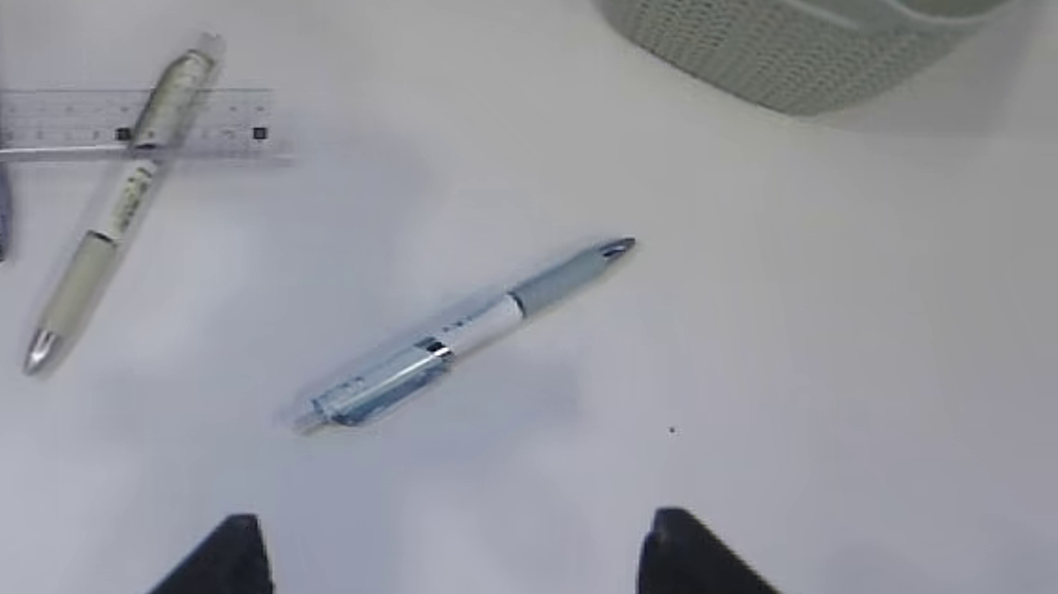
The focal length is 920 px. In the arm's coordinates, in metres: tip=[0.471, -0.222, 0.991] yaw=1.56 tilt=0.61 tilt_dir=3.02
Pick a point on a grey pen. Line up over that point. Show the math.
Grey pen: pixel (378, 388)
Spot straight below the gripper: (393, 518)
Error right in the picture ~ -0.006 m
Error up in the picture ~ 0.046 m
Picture right, in the arm's axes = (cos(yaw), sin(yaw)) = (cos(1.56), sin(1.56)) = (0.011, 1.000)
Picture up, in the arm's axes = (-sin(yaw), cos(yaw)) = (-1.000, 0.011)
Move = error right * picture right + error up * picture up = -0.006 * (0.011, 1.000) + 0.046 * (-1.000, 0.011) = (-0.046, -0.005) m
Target = tip + move = (0.471, -0.222) + (-0.046, -0.005) = (0.425, -0.227) m
Length of the move = sqrt((-0.046)**2 + (-0.005)**2) = 0.046 m
Lined up to begin with (within 0.02 m)? 0.046 >= 0.02, so no
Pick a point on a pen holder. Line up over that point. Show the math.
Pen holder: pixel (867, 4)
Spot straight below the gripper: (393, 518)
Error right in the picture ~ 0.149 m
Error up in the picture ~ 0.163 m
Picture right, in the arm's axes = (cos(yaw), sin(yaw)) = (cos(1.56), sin(1.56)) = (0.011, 1.000)
Picture up, in the arm's axes = (-sin(yaw), cos(yaw)) = (-1.000, 0.011)
Move = error right * picture right + error up * picture up = 0.149 * (0.011, 1.000) + 0.163 * (-1.000, 0.011) = (-0.161, 0.151) m
Target = tip + move = (0.471, -0.222) + (-0.161, 0.151) = (0.310, -0.071) m
Length of the move = sqrt((-0.161)**2 + 0.151**2) = 0.221 m
Lined up to begin with (within 0.02 m)? 0.221 >= 0.02, so no
